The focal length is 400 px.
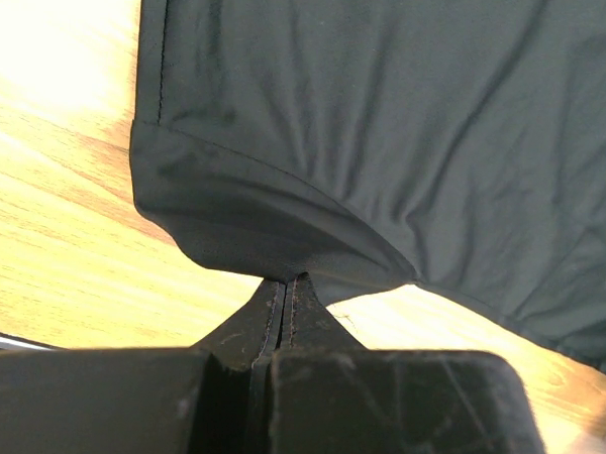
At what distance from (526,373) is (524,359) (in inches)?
0.99

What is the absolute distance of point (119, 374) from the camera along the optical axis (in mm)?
33

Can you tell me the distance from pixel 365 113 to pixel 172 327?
159mm

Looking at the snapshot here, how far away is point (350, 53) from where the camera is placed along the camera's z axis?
0.181m

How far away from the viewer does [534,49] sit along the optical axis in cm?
20.6

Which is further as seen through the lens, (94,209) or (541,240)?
(541,240)

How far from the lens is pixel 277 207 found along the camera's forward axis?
0.200 meters

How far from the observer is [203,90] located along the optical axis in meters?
0.169

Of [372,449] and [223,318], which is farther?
[223,318]

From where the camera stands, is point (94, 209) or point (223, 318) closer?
point (94, 209)

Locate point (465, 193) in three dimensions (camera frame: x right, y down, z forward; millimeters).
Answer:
(99, -21, 239)

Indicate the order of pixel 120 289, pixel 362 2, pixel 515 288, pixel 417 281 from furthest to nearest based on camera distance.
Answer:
pixel 515 288
pixel 417 281
pixel 120 289
pixel 362 2

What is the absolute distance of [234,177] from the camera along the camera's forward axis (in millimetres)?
186

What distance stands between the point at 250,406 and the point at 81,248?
171 mm

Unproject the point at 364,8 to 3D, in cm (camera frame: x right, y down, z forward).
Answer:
(2.7, -9.5, 17.3)

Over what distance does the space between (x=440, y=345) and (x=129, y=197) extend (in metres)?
0.250

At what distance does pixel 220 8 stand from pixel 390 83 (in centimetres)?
8.5

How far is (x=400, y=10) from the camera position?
17.8cm

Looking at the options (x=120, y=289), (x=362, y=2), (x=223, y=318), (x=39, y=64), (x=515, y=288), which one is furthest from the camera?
(x=515, y=288)

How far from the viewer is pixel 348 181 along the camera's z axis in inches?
8.31

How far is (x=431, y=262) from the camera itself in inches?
10.23

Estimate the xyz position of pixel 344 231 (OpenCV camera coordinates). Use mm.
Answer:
(23, 3, 220)

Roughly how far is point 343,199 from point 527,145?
0.392ft
